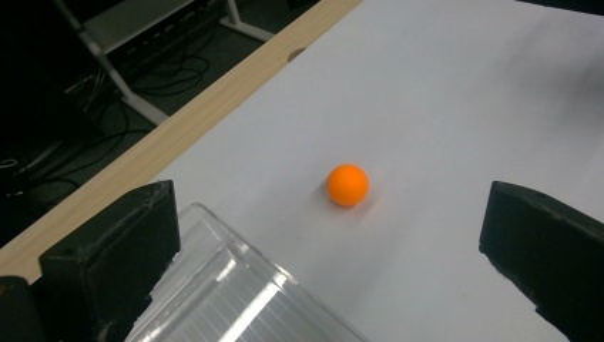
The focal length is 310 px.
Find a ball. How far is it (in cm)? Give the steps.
Position in the image: (348, 185)
Opposite edges: (325, 186), (369, 186)
Size in pixels = 369 - 325 = 44 px
Physical size ~ 4.2 cm
Distance from the camera = focal length * physical size / size in pixels = 310 * 4.2 / 44 = 29.6 cm
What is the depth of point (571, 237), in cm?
6.3
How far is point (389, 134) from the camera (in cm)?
36.0
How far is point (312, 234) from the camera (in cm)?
30.2
